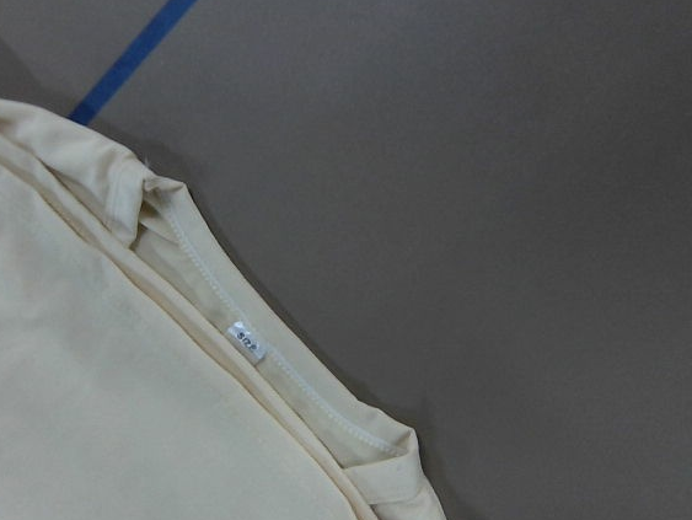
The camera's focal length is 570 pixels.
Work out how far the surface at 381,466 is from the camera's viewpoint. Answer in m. Approx. 0.256 meters.
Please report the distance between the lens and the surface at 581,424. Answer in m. Approx. 0.238 meters.
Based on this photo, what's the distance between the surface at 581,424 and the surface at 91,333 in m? Approx. 0.228 meters.
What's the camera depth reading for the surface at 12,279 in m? Approx. 0.279 meters.
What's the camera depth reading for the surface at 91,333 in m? Approx. 0.276 meters.
